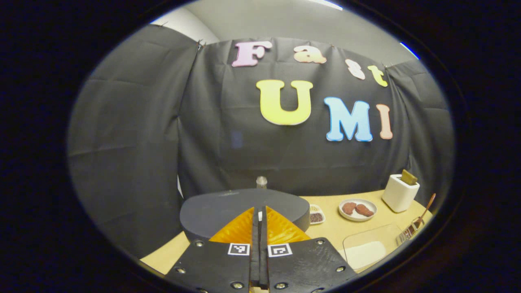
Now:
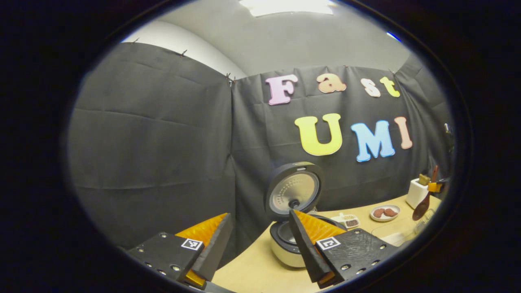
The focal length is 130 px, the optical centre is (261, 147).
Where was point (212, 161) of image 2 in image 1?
[154, 124]
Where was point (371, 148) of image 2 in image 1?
[344, 127]
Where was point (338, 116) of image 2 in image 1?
[309, 85]
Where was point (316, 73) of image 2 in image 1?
[295, 44]
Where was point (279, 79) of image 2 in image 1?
[250, 44]
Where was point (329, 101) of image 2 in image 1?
[303, 70]
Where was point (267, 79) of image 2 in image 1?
[237, 44]
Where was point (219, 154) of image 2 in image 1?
[164, 117]
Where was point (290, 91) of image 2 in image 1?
[260, 55]
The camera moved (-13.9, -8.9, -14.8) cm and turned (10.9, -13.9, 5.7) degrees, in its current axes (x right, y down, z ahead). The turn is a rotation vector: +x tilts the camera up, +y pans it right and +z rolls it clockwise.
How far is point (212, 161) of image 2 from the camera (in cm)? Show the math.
In image 1: (154, 124)
Lens distortion: too large to triangulate
Depth by eye ~ 87.0 cm
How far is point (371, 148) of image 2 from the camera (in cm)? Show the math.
In image 1: (344, 127)
Lens distortion: too large to triangulate
Depth by eye ~ 71.4 cm
